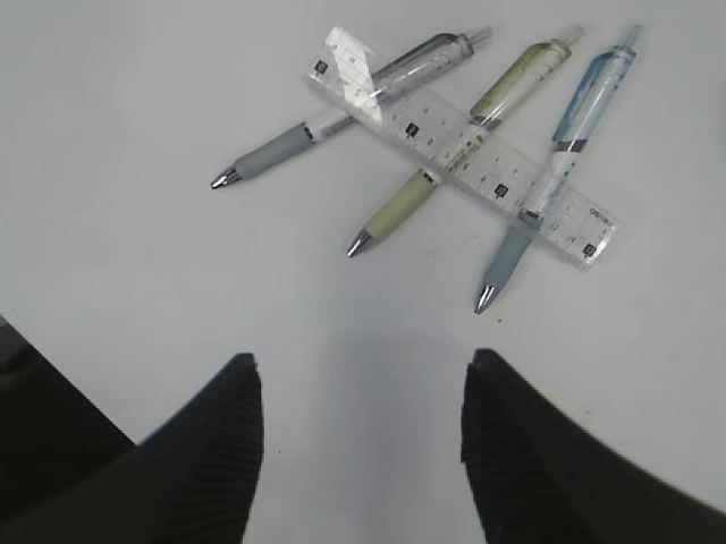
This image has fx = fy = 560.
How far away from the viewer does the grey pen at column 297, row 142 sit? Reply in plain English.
I'd say 266 millimeters.
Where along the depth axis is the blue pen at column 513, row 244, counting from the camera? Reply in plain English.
It's 268 millimeters away.
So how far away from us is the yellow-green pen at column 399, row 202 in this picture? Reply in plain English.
Depth: 268 millimeters.
